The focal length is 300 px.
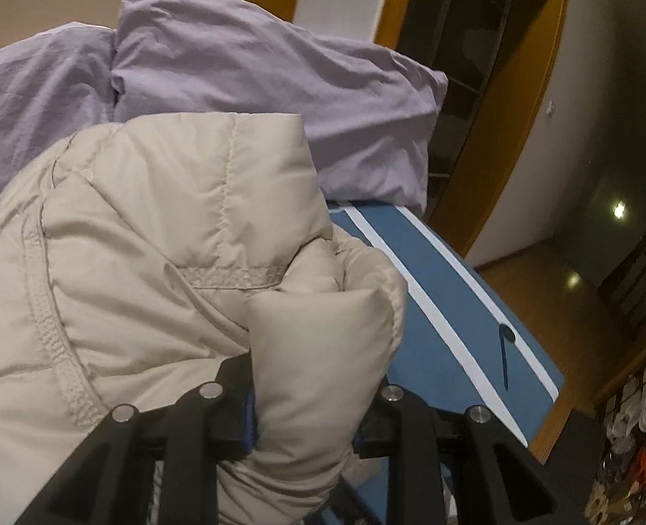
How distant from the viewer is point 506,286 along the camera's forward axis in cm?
190.7

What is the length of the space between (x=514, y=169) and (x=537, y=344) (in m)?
1.140

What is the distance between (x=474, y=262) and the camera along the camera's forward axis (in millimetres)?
1678

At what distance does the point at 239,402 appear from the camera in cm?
7.0

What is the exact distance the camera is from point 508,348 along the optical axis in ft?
1.108

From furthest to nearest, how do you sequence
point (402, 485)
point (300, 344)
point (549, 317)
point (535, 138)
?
1. point (549, 317)
2. point (535, 138)
3. point (300, 344)
4. point (402, 485)

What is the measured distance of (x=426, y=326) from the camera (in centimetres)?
34.1

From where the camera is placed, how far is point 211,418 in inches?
2.56

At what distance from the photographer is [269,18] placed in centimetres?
32.6

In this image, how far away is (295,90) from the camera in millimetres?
378

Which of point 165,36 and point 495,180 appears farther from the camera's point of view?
point 495,180

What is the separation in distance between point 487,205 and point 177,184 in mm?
1475

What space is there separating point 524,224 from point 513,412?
205.2 cm

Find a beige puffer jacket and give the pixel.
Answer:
(151,259)

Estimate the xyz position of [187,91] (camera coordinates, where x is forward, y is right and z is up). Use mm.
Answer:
(308, -172, 225)

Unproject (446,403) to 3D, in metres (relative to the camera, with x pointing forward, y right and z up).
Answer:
(0.262, 0.130, -0.144)

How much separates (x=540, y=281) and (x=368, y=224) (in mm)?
2501

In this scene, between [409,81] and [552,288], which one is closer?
[409,81]
